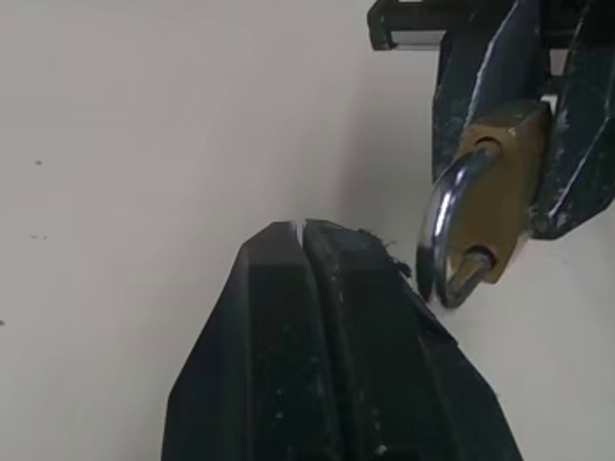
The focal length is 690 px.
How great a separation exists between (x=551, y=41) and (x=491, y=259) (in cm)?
5.9

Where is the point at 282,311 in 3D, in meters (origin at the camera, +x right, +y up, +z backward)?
(-0.003, -0.008, -0.073)

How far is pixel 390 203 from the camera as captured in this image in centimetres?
29.0

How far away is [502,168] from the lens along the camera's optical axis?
0.341ft

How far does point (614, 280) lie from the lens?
0.285m

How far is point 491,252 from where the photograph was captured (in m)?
0.106

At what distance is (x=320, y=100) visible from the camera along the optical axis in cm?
34.5

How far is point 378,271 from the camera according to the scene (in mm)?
78

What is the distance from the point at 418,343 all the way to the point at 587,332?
21.1cm

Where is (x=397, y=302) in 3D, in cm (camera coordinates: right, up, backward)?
(0.9, -0.7, -7.4)

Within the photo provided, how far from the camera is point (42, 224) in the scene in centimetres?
24.6

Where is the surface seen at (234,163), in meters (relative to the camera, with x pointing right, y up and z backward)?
(-0.032, 0.029, -0.295)

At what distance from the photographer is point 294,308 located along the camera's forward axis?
0.240 feet

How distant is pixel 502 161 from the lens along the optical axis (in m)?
0.104
